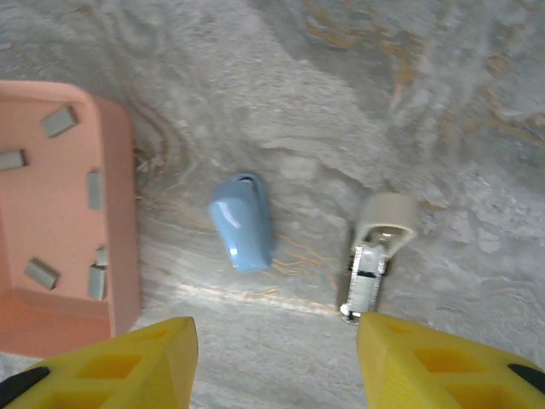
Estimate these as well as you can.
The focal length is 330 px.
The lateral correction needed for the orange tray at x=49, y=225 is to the left.
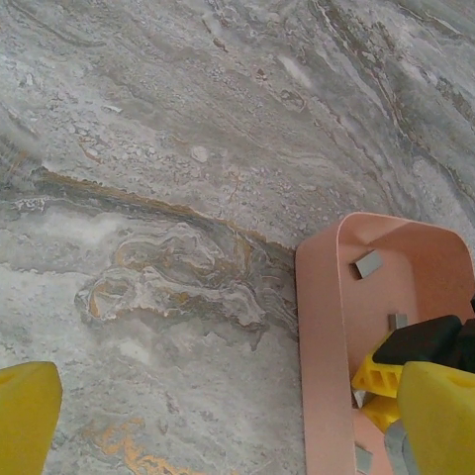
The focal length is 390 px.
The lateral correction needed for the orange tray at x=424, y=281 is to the right.
